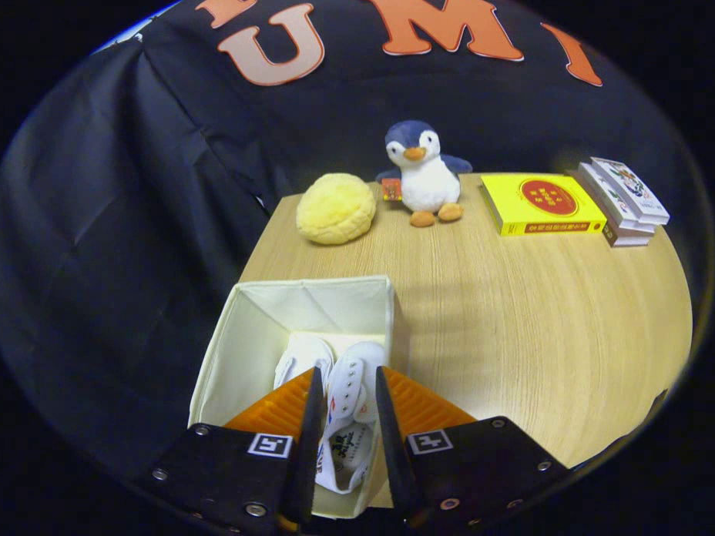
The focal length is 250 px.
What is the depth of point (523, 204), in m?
0.398
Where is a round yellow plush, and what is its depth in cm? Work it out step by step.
Position in the image: (337, 206)
Edge pixels: (297, 209), (375, 209)
Apparent span = 375 - 297 = 78 px
Physical span ≈ 15.2 cm
Distance from the camera = focal length × physical span / apparent span = 250 × 15.2 / 78 = 48.7 cm
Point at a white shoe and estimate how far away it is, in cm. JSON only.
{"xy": [307, 353], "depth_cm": 34.5}
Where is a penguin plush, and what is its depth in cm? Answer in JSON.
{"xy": [430, 171], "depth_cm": 41.9}
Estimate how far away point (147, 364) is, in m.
0.584
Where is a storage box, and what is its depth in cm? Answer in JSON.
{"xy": [344, 309], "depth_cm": 29.6}
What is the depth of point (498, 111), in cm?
43.3
